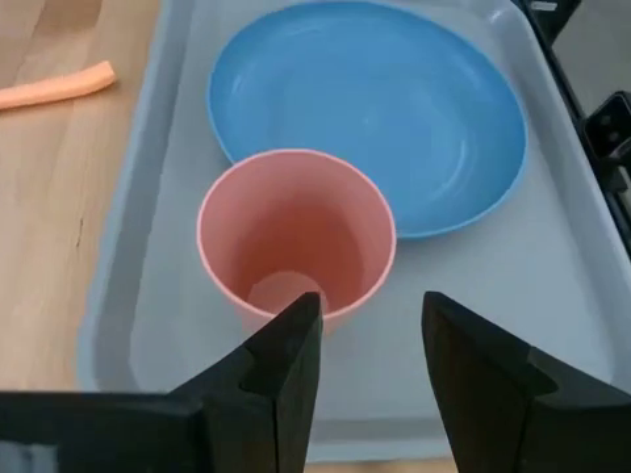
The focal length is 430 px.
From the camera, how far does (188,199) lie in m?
0.313

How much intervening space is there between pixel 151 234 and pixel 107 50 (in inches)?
7.68

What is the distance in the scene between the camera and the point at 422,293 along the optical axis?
0.969 feet

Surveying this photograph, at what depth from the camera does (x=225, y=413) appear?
47mm

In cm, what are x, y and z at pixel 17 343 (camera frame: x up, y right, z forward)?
(-6.3, -17.3, 25.1)

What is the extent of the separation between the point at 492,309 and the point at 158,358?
224 mm

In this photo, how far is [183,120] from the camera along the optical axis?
349 millimetres

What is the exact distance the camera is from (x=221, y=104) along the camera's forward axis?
1.090 ft

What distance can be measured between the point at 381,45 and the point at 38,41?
0.305 meters

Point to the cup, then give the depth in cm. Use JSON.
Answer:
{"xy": [297, 237], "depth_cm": 25.0}

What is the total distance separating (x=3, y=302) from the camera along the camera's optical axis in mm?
261

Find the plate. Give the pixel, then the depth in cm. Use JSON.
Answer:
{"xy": [364, 112], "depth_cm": 37.5}

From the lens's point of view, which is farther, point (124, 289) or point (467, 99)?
point (467, 99)

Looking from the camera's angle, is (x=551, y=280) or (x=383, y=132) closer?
(x=551, y=280)

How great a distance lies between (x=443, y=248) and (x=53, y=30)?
0.386 meters

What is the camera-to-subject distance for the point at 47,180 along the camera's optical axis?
0.307 metres

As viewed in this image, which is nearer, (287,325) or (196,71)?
(287,325)

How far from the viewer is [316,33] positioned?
1.305 feet

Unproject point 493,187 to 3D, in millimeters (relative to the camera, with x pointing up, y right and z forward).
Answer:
(38, 137, 323)
